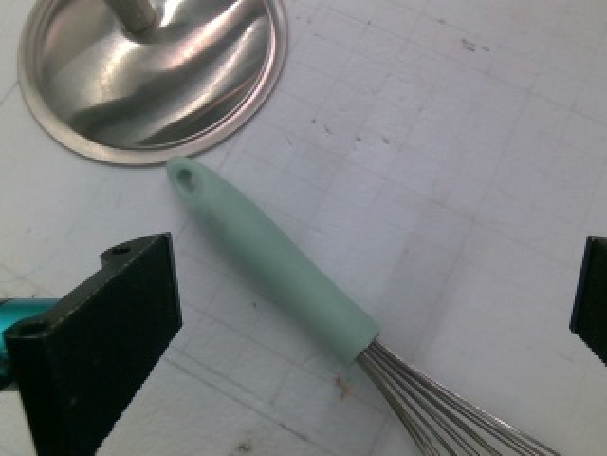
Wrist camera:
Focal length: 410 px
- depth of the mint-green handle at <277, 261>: 180 millimetres
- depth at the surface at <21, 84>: 231 millimetres
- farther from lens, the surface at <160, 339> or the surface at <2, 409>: the surface at <2, 409>
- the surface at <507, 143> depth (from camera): 203 millimetres
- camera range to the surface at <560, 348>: 177 millimetres
